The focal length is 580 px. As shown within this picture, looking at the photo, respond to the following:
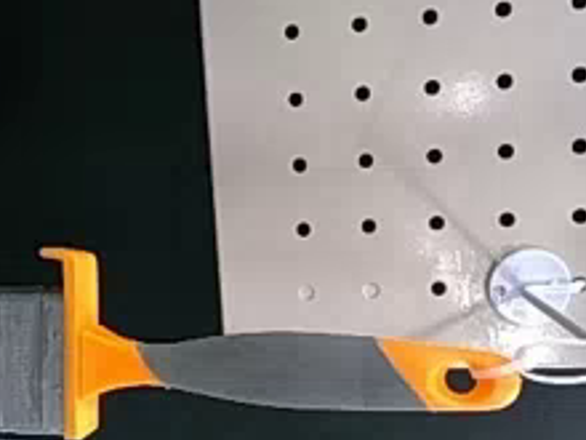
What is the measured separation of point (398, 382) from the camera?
0.588 ft

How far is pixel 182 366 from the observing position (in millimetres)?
184

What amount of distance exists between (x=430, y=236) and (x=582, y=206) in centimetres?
6.6

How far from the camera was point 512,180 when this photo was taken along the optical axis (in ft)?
0.875

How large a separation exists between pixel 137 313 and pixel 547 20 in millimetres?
258

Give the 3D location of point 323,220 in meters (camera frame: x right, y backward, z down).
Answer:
(0.013, -0.272, 0.000)

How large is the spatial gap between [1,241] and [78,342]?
0.188 meters

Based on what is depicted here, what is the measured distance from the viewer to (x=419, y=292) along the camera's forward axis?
10.80 inches

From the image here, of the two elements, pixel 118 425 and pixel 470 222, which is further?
pixel 118 425

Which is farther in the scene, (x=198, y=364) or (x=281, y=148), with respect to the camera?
(x=281, y=148)

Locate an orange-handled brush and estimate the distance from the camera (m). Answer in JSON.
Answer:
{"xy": [99, 372], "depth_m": 0.186}

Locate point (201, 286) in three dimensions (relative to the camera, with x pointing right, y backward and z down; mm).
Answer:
(-54, -334, 39)

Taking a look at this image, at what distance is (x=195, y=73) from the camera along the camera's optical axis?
1.026 ft

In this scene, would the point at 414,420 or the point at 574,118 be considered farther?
the point at 414,420

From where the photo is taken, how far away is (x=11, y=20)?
1.029ft

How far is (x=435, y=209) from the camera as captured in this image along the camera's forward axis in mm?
269

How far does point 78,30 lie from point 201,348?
21.4 cm

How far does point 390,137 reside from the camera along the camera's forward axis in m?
0.266
